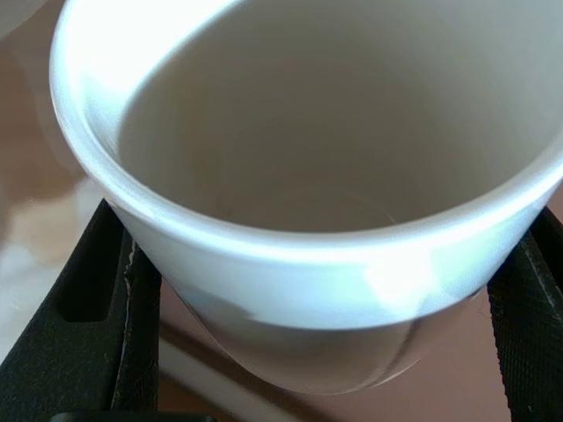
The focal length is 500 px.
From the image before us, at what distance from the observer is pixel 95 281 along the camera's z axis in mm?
82

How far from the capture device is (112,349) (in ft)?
0.23

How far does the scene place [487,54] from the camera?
8.8 cm

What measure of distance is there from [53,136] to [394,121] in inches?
7.05

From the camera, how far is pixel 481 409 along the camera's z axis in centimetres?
42.1

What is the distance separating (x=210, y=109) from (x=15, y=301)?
182 millimetres

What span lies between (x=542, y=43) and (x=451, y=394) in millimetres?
414

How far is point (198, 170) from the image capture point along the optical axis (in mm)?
117

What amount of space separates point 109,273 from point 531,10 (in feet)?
0.26

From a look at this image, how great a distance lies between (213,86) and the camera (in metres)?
0.11

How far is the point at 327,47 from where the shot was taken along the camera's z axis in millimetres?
106

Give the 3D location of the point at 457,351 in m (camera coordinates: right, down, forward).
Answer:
(0.142, 0.113, 0.405)

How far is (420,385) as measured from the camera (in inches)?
17.53

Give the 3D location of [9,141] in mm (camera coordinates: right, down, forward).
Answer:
(-118, -30, 216)

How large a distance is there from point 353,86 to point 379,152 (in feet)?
0.07

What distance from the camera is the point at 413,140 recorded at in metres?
0.12

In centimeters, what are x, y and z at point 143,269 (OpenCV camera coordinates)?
(-2.3, 1.0, 8.5)

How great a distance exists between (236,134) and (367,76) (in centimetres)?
3.3
